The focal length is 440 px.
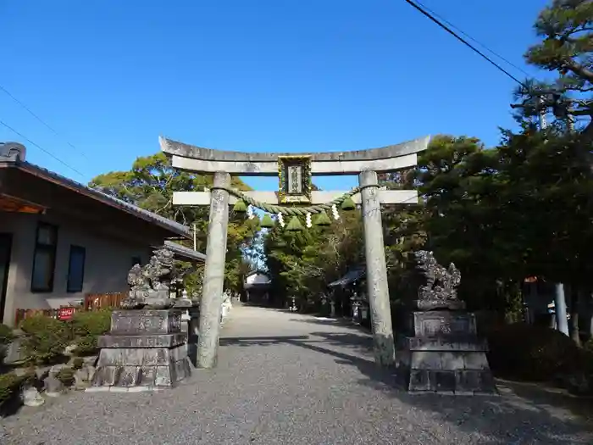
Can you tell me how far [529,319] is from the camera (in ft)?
56.5

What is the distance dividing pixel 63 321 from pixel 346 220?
83.0ft

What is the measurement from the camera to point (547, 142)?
8.20 meters

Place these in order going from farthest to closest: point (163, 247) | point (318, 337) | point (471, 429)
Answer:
point (318, 337) > point (163, 247) > point (471, 429)

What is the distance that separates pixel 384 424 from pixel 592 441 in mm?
2368

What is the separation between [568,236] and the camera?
8.51 metres

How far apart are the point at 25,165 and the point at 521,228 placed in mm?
9590

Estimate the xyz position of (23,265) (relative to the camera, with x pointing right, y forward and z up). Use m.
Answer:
(-5.79, 9.38, -0.92)

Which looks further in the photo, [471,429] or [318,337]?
[318,337]

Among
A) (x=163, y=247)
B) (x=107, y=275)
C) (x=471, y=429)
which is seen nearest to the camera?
(x=471, y=429)

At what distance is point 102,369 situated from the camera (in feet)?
25.6

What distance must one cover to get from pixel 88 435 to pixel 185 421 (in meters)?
1.18

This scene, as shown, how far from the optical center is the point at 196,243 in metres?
33.7

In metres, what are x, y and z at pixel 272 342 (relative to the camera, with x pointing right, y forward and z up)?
(-0.82, 15.02, -4.05)

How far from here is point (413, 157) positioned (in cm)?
1107

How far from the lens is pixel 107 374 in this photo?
776cm

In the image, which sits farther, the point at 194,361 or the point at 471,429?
the point at 194,361

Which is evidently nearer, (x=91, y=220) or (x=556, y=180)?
(x=556, y=180)

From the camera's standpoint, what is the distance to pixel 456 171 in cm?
1282

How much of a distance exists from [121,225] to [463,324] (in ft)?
34.1

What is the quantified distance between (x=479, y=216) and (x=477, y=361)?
4.23 metres

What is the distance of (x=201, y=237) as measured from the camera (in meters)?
34.3

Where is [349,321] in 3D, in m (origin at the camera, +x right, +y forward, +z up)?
(3.18, 26.56, -5.95)
